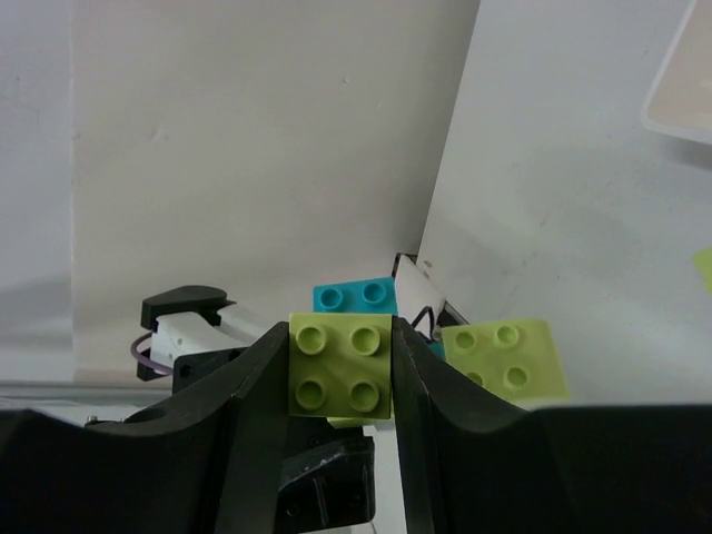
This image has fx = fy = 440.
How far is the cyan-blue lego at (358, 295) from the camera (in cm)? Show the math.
Real size ≈ 3.2 cm
Endpoints: (313, 295), (395, 295)
Size in pixels = 395 − 313 = 82 px
Depth = focal length × real size / size in pixels = 440 × 3.2 / 82 = 17.2 cm
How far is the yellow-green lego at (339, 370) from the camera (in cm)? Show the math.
Real size ≈ 3.1 cm
Endpoints: (339, 416), (341, 313)
Size in pixels = √((341 − 339)² + (416 − 313)²) = 103 px
Depth = focal length × real size / size in pixels = 440 × 3.1 / 103 = 13.2 cm
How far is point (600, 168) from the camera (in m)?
0.39
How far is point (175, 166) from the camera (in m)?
0.67
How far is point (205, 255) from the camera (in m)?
0.73
